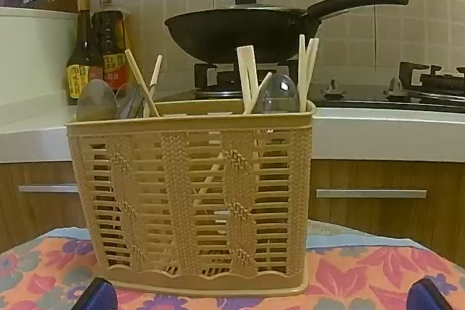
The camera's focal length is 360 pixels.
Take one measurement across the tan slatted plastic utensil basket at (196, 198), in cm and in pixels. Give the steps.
Actual span ≈ 16.3 cm
Opposite edges: (190, 101), (190, 295)
Span in pixels = 295 - 101 = 194 px
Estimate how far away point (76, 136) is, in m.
0.238
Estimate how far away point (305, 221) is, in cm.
26.2
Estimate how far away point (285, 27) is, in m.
0.577
